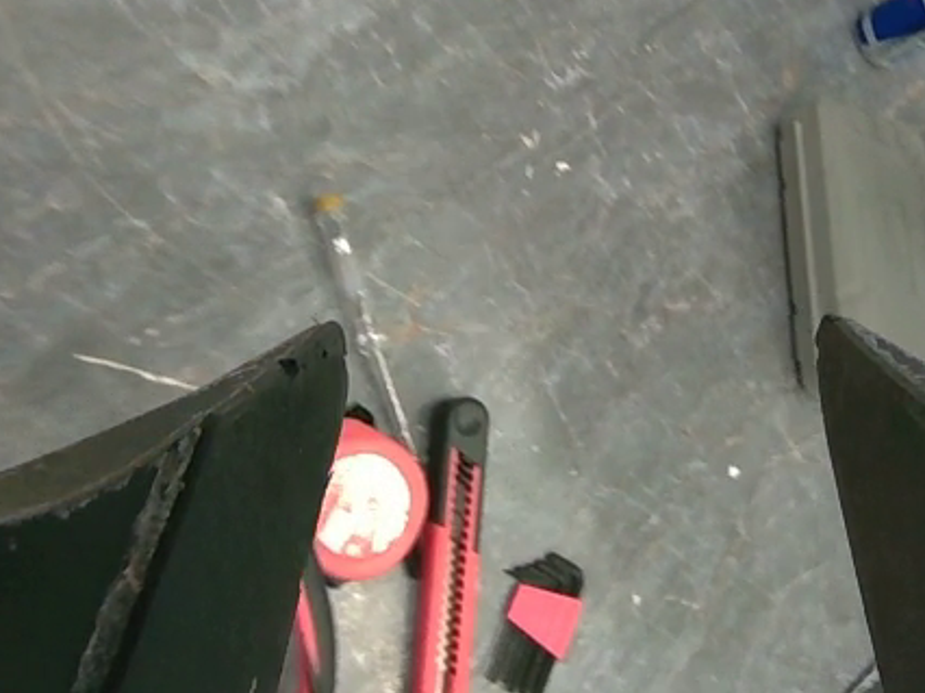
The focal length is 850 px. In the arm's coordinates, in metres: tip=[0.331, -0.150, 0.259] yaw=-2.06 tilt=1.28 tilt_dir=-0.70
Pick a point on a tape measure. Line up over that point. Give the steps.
Tape measure: pixel (372, 515)
Where the gripper would land: (231, 454)
Offset right in the image ≈ 0.054 m
Offset up in the image ≈ -0.023 m
Image right, in the arm's axes = (cos(yaw), sin(yaw)) = (cos(-2.06), sin(-2.06)) = (-0.470, -0.883)
Image up, in the arm's axes = (-sin(yaw), cos(yaw)) = (0.883, -0.470)
Move = offset right × image right + offset up × image up = 0.054 × (-0.470, -0.883) + (-0.023) × (0.883, -0.470) = (-0.046, -0.037) m
New position = tip + move = (0.331, -0.150) + (-0.046, -0.037) = (0.285, -0.187) m
Length of the move = √((-0.046)² + (-0.037)²) = 0.059 m
Lined up already (within 0.02 m)? 0.059 ≥ 0.02, so no
